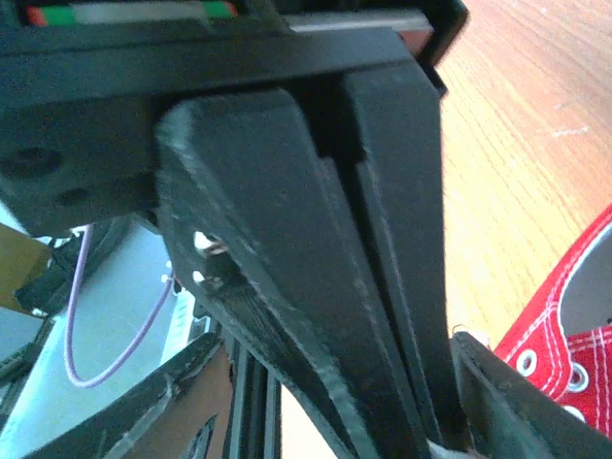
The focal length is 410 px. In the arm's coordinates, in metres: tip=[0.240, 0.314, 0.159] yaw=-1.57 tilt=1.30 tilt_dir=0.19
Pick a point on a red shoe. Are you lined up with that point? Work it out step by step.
Red shoe: at (584, 339)
Going straight down, the gripper lands at: (334, 354)
Gap right in the picture ≈ 0.048 m
Gap up in the picture ≈ 0.029 m
Picture right, in the arm's axes = (cos(yaw), sin(yaw)) = (cos(-1.57), sin(-1.57)) = (0.001, -1.000)
Picture up, in the arm's axes = (-sin(yaw), cos(yaw)) = (1.000, 0.001)
Move = gap right × picture right + gap up × picture up = 0.048 × (0.001, -1.000) + 0.029 × (1.000, 0.001) = (0.029, -0.048) m
Goal = tip + move = (0.240, 0.314) + (0.029, -0.048) = (0.269, 0.266) m
Length of the move = √(0.029² + (-0.048)²) = 0.056 m
Lined up (within 0.02 m)? 0.056 ≥ 0.02, so no
